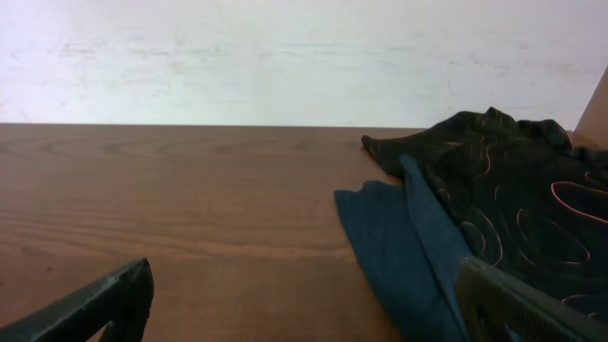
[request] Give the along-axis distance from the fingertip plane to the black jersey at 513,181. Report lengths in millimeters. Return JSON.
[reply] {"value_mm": 228}
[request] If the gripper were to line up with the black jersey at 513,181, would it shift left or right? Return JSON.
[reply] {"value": "right"}
